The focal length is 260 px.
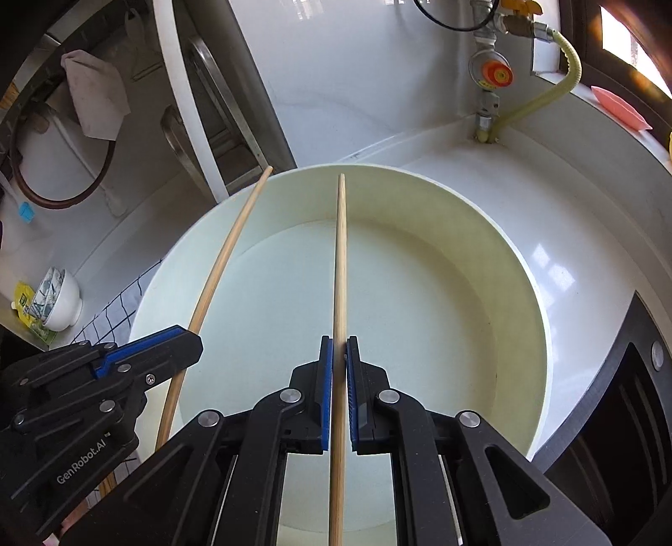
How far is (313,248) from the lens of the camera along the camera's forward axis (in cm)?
22.8

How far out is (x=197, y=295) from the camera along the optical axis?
0.226 metres

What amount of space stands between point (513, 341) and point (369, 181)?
159 millimetres

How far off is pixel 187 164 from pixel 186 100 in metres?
0.082

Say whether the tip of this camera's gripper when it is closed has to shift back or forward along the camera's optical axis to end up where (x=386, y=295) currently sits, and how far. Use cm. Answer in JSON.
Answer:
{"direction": "forward", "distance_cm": 6.3}

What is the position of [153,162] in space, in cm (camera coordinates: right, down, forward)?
(-33.1, -22.4, 33.9)

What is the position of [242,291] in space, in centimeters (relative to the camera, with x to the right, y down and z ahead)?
(-8.5, 0.4, 22.3)

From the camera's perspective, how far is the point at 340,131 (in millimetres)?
239

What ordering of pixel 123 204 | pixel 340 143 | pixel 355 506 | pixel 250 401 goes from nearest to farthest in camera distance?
1. pixel 355 506
2. pixel 250 401
3. pixel 340 143
4. pixel 123 204

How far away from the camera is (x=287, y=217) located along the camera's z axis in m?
0.238

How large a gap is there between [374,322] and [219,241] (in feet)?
0.519

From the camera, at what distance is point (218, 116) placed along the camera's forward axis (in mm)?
351

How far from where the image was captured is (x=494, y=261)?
0.473ft

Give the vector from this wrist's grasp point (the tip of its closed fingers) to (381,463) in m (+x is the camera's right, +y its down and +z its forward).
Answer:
(0.027, 0.075, 0.005)

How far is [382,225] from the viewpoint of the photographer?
22.1 centimetres

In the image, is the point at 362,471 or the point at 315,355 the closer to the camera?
the point at 362,471

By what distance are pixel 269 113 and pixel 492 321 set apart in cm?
25.6

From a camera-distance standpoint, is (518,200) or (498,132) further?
(498,132)

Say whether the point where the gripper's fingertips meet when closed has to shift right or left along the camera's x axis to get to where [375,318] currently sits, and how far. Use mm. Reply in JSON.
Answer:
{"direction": "right", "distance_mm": 26}

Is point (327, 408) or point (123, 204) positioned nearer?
point (327, 408)

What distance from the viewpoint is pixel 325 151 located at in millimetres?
248

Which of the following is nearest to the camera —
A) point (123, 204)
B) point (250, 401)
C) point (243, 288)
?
point (250, 401)

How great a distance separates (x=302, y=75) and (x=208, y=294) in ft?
0.663

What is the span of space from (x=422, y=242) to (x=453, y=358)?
98 mm

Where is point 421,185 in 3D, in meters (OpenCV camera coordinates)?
(0.061, -0.074, 0.171)

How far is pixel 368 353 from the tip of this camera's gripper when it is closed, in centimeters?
4.9

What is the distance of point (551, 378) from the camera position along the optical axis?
0.087 metres
